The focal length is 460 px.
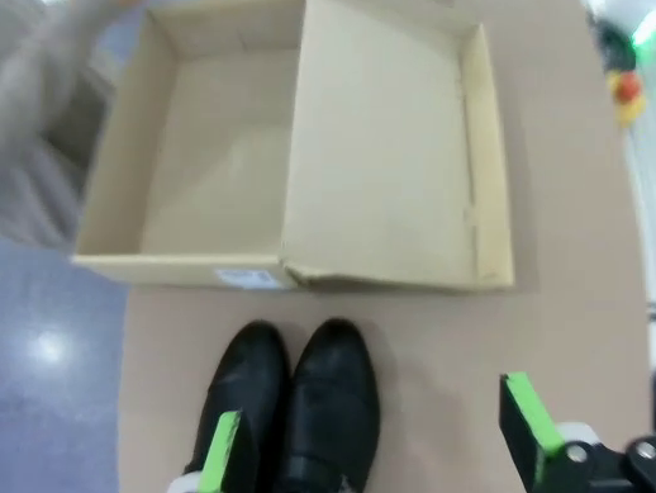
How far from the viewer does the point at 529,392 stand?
0.393 feet

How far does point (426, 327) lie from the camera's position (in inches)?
17.79

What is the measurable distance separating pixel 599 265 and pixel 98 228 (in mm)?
530

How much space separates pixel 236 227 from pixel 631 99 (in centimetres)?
57.5

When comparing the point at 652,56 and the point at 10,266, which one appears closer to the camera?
the point at 652,56

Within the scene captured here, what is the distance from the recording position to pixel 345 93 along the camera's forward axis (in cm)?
42.8

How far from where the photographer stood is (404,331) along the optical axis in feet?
1.490

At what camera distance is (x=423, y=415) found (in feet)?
1.403

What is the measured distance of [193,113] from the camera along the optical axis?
1.870 feet

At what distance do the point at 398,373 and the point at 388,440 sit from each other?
0.069 metres

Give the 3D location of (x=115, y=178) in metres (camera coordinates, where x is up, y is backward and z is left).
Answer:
(0.075, -0.461, 0.231)

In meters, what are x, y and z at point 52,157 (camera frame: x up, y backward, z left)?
(0.127, -0.566, 0.392)

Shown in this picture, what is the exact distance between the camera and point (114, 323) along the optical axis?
4.907 ft

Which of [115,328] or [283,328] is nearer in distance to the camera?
[283,328]

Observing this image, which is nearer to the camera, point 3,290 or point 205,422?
point 205,422

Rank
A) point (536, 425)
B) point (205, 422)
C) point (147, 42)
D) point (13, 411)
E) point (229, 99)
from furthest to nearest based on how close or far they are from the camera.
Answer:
point (13, 411), point (229, 99), point (147, 42), point (205, 422), point (536, 425)

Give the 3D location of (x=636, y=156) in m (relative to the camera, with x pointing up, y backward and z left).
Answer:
(0.143, -0.593, -0.476)

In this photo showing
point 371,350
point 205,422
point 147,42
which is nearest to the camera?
point 205,422

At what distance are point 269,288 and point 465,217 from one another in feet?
0.710

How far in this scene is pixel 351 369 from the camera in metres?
0.416

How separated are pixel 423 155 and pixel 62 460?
1703 mm

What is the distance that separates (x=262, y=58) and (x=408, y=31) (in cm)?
20.1

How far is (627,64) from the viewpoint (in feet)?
1.961
